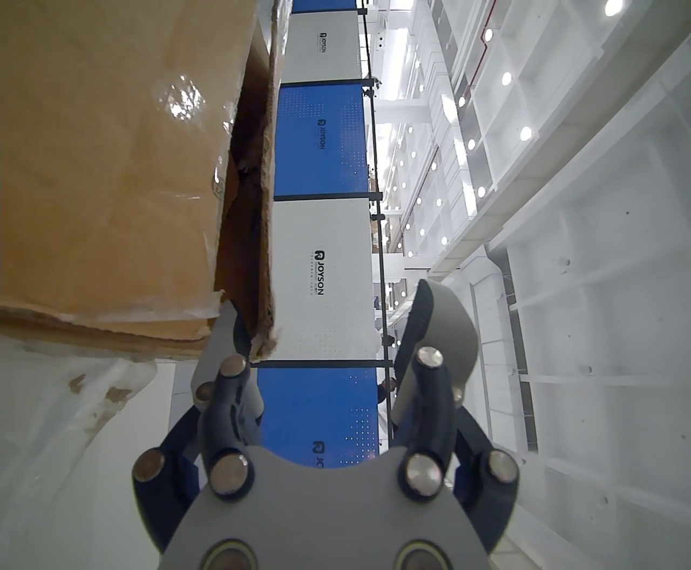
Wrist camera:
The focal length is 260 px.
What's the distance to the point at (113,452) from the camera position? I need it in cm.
Maybe 24.3 cm.

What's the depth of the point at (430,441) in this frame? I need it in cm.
Estimated at 6.2 cm.

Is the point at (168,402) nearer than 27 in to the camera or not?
Yes

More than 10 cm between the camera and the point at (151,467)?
No

